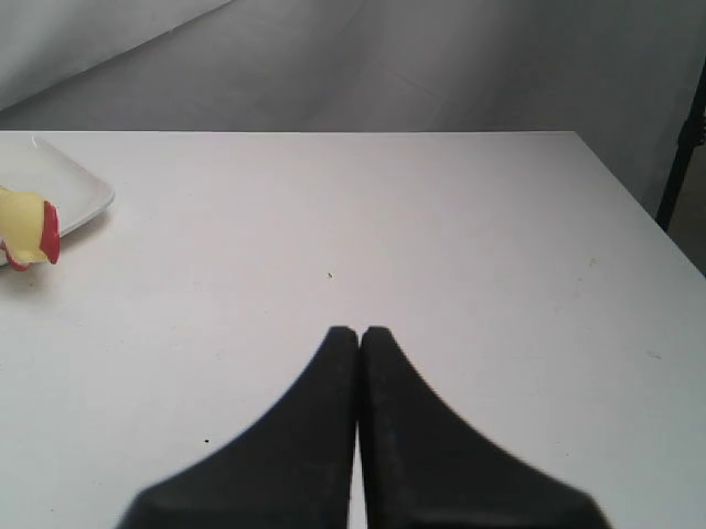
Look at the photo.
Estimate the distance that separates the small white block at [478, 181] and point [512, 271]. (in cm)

Can't see any small white block.

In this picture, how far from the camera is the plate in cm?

53.2

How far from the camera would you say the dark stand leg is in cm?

84.0

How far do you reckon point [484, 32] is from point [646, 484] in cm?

66.2

